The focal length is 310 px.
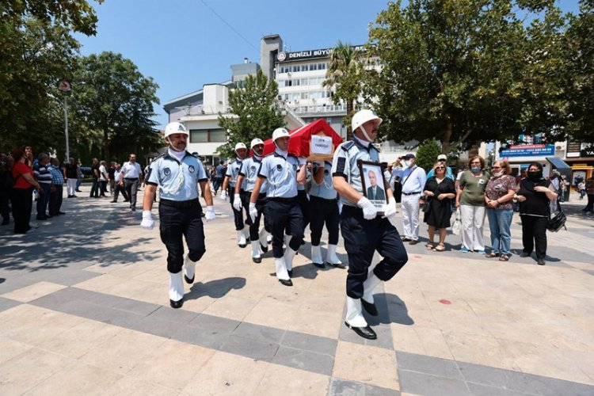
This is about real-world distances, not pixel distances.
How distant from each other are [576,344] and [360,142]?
285cm

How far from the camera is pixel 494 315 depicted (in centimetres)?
350

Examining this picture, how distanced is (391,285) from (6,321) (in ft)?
14.7

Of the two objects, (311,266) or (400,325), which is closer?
(400,325)

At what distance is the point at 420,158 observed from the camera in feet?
90.3

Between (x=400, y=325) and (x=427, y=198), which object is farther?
(x=427, y=198)

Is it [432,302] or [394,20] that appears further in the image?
[394,20]

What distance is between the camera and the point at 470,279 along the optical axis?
15.4 ft

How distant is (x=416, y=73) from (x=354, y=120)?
1386 centimetres

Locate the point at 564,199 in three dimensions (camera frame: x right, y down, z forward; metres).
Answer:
(18.14, 0.08, 20.78)

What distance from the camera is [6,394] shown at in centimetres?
213

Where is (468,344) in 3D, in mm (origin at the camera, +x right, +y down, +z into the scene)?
(1631, 1390, 2914)

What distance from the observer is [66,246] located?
20.3 feet

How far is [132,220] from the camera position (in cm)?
940

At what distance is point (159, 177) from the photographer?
11.7ft

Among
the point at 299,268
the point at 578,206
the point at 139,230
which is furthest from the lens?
the point at 578,206

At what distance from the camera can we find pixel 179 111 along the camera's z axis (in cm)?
5766

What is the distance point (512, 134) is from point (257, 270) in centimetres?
1691

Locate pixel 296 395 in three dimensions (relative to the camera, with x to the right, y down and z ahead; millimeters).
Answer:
(-3, 1403, 2174)

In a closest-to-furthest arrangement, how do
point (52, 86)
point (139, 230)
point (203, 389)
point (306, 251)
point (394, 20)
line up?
point (203, 389) < point (306, 251) < point (139, 230) < point (394, 20) < point (52, 86)

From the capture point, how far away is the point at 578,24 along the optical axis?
43.1 ft

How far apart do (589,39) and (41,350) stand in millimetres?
19603

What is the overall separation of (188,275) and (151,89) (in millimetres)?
41999
